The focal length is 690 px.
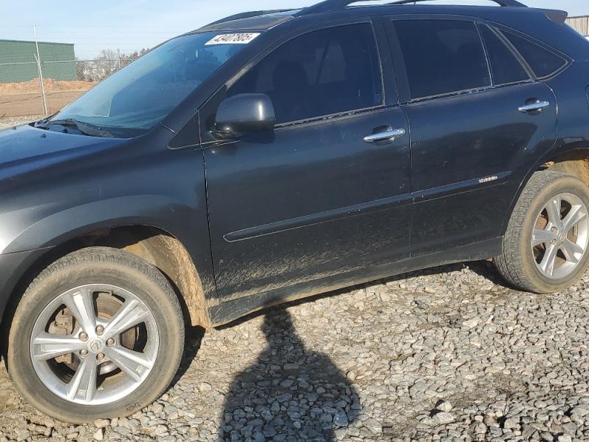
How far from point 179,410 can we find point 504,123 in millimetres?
2589

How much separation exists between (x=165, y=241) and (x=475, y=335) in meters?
1.96

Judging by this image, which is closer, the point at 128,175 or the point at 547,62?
the point at 128,175

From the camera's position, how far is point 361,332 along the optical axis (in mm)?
4284

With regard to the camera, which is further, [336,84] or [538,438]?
[336,84]

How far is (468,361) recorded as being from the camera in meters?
3.88

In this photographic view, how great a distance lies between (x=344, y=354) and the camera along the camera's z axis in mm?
3977

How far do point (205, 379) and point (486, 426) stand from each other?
1.44 meters

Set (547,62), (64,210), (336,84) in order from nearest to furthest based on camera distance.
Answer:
(64,210) < (336,84) < (547,62)

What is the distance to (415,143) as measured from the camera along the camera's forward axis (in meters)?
4.00

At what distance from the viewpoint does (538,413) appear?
330cm

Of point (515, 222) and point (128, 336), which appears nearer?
point (128, 336)

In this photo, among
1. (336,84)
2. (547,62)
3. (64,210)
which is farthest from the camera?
(547,62)

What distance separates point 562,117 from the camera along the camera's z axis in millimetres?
4590

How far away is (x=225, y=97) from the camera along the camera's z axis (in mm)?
3517

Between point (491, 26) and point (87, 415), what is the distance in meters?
3.43

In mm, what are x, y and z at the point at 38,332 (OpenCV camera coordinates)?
(-1151, 504, 3038)

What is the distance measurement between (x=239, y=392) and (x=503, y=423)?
1.27 metres

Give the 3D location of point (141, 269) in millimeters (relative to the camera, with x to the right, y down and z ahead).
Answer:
(-725, 229, 3227)

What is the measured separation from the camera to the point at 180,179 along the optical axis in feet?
10.8

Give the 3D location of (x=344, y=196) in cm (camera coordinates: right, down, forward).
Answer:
(26, -13, 377)

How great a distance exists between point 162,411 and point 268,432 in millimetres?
556

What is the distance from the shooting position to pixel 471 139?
13.8ft
